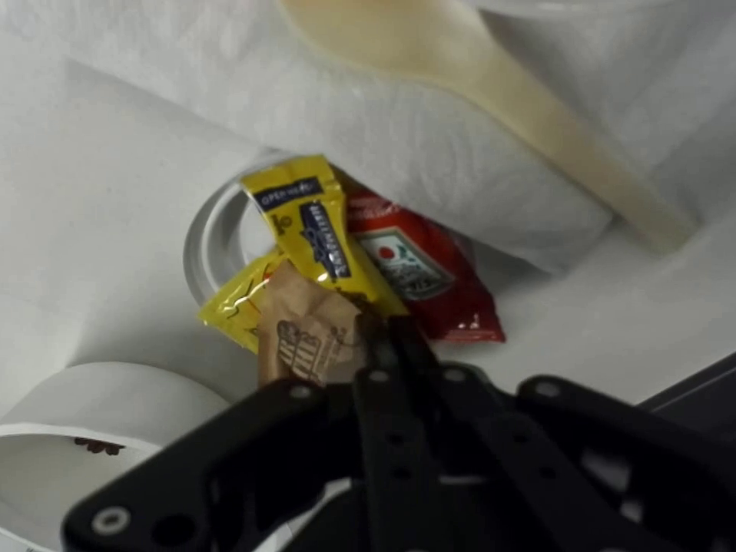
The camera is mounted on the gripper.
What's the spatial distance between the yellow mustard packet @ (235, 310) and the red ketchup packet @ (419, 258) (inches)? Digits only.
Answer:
2.6
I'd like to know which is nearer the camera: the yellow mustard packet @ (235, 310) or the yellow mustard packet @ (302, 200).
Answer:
yellow mustard packet @ (302, 200)
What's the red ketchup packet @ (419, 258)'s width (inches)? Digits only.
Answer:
0.9
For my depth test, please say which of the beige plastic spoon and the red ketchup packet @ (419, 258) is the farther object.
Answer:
red ketchup packet
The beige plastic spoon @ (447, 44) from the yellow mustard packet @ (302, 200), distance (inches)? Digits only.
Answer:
2.1
